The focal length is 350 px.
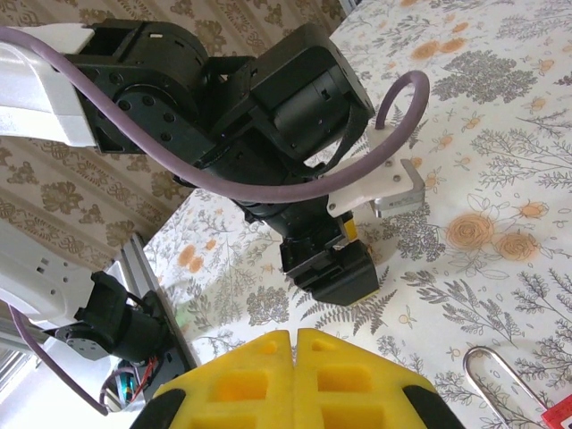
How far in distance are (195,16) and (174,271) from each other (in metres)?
0.482

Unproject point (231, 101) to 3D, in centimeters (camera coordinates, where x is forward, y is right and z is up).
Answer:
(21.4, -3.5, 6.9)

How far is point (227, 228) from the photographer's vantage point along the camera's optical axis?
56.4 cm

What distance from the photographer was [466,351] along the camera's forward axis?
0.278 meters

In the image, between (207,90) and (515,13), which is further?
(515,13)

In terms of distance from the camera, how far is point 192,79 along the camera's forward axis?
20.0 centimetres

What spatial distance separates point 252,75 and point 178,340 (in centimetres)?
39.3

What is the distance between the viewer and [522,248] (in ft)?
0.970

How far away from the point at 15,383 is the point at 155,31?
806mm

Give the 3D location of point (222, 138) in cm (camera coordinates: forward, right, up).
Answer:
(22.2, -4.2, 4.8)

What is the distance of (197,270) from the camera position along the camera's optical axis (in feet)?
1.794

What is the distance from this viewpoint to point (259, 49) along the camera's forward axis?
0.754 metres

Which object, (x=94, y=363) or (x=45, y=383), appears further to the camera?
(x=45, y=383)

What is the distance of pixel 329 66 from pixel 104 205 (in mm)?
646

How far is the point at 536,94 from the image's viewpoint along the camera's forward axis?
371 millimetres

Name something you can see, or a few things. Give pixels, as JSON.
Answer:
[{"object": "purple cable", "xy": [393, 134]}]

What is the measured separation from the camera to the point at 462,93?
0.432 m

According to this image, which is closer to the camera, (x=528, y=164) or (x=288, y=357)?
(x=288, y=357)
